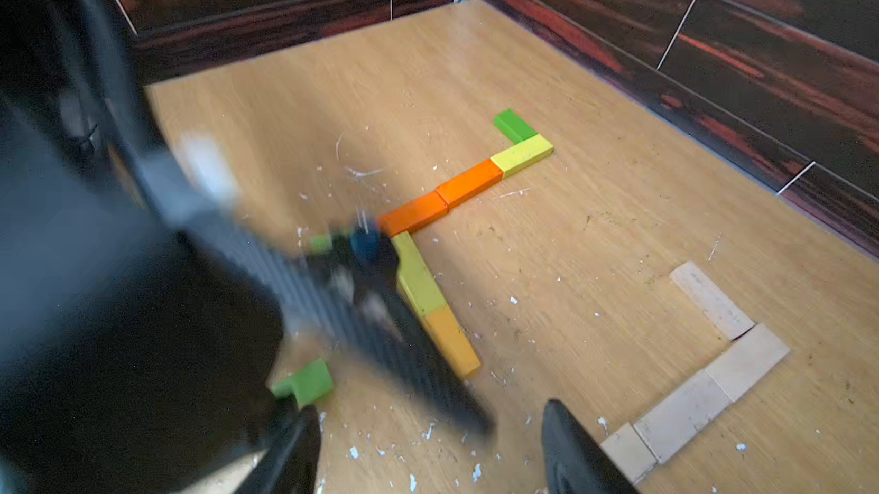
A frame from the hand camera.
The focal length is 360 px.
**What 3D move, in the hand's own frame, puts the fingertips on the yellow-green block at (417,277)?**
left 0.7 centimeters, then down 12.1 centimeters, then forward 23.2 centimeters

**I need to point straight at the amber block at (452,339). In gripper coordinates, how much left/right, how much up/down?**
right 2.6 centimeters, then down 14.6 centimeters

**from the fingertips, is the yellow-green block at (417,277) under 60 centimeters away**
yes

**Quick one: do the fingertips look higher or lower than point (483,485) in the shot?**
higher

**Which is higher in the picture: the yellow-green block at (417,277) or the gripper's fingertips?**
the yellow-green block at (417,277)

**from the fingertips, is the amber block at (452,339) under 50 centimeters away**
yes

